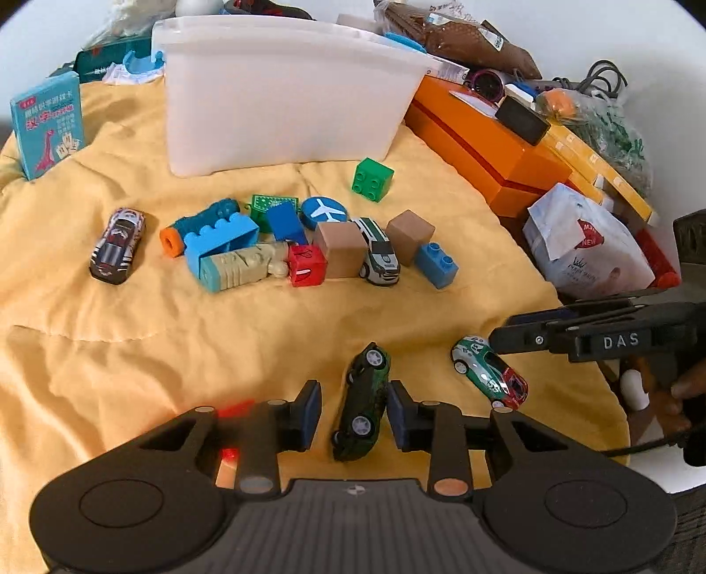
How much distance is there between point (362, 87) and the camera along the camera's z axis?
24.5cm

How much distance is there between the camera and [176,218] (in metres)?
0.21

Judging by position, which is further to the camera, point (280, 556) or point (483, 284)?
point (483, 284)

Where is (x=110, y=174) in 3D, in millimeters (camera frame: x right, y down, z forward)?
(-213, -121, 213)

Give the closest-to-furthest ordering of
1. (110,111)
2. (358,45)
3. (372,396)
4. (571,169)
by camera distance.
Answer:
(372,396) < (358,45) < (110,111) < (571,169)

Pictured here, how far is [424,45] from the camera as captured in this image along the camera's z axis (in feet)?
1.25

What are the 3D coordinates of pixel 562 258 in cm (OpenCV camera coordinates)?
(21.4, -5.4, 28.0)

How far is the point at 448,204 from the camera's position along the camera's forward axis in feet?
1.02

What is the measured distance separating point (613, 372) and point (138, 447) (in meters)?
0.38

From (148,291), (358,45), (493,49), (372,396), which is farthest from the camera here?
(493,49)

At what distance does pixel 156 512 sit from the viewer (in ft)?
0.15

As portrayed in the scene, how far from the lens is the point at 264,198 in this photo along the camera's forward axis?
0.723ft

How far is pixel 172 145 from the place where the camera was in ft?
0.71

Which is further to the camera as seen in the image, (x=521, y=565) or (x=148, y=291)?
(x=148, y=291)

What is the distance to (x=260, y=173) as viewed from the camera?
266 millimetres

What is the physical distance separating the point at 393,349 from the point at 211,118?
222 mm

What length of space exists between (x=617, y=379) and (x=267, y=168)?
405 mm

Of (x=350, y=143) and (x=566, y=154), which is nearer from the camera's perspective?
(x=350, y=143)

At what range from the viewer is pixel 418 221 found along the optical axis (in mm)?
243

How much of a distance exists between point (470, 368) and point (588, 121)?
415 mm

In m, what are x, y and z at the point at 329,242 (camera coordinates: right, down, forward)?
(-0.014, -0.043, 0.202)

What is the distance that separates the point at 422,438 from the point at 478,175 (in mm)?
355

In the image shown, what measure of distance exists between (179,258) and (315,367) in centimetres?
11.5
